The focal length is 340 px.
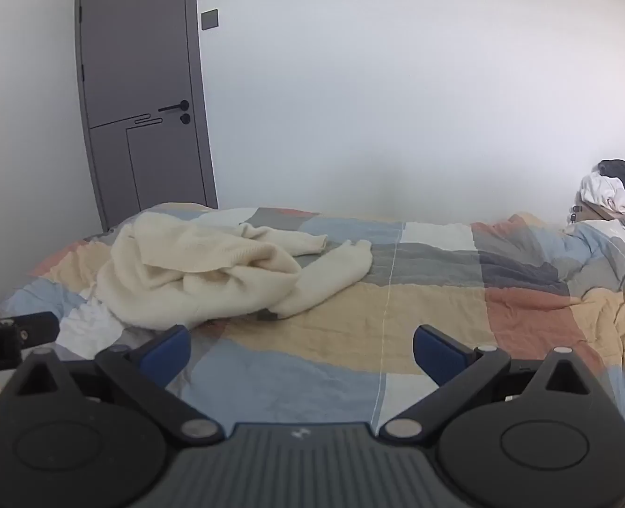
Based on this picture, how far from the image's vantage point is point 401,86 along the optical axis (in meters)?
1.21

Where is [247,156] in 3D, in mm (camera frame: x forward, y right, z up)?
(1467, -286, 430)

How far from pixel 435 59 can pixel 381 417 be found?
127.8cm

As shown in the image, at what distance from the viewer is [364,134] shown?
1.32 meters

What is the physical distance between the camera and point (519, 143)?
1171 mm

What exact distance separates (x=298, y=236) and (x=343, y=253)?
127mm

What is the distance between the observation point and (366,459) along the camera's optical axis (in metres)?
0.05

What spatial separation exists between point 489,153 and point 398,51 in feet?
1.77

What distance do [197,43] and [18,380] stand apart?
1.65m

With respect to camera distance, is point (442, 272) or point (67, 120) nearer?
point (442, 272)

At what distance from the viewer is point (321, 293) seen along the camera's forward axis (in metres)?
0.54

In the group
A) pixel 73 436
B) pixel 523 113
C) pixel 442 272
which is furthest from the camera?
pixel 523 113

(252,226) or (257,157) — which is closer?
(252,226)

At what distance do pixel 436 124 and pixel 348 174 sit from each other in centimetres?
41.5

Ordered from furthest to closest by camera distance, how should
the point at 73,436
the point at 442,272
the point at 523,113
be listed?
the point at 523,113 → the point at 442,272 → the point at 73,436

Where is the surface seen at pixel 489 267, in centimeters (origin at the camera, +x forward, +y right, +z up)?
(57.7, 32.5, -2.6)

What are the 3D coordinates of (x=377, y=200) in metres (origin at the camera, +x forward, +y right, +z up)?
(1.409, 0.269, 0.222)

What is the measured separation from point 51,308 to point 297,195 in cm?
109.6

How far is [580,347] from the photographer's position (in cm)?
35.9

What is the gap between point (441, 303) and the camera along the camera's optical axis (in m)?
0.51

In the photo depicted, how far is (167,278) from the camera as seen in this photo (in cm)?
52.8

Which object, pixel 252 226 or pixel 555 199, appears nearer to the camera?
pixel 252 226

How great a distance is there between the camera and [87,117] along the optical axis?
5.150ft
